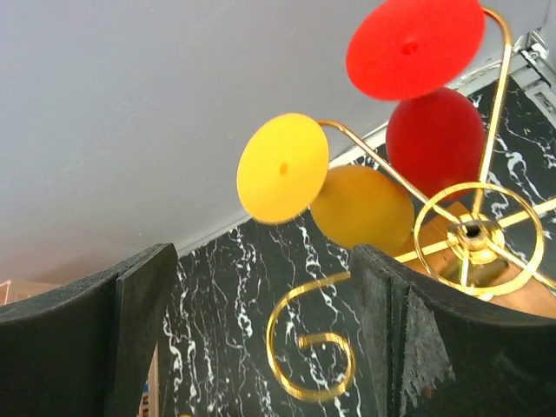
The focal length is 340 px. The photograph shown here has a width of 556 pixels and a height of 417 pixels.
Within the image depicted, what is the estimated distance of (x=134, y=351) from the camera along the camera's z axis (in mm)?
107

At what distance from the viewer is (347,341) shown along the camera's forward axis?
49.4cm

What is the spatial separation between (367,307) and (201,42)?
1.155ft

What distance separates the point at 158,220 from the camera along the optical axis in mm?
636

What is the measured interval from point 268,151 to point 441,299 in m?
0.174

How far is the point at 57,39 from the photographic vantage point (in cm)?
33.0

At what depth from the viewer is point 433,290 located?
0.296ft

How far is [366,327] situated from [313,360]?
1.411 ft

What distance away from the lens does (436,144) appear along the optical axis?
0.255 meters

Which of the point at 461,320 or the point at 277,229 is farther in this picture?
the point at 277,229

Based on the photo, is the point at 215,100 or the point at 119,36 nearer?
the point at 119,36

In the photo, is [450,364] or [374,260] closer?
[450,364]

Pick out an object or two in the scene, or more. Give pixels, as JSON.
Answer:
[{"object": "yellow wine glass", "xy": [283, 168]}, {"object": "wine glass rack", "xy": [473, 233]}]

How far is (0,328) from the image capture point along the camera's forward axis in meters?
0.055

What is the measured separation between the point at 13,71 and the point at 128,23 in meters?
0.129

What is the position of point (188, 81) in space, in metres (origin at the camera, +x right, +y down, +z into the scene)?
(-0.108, -0.157, 0.409)

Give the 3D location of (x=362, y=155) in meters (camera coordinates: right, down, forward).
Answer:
(0.140, -0.094, 0.570)

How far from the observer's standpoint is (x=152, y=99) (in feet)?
1.366
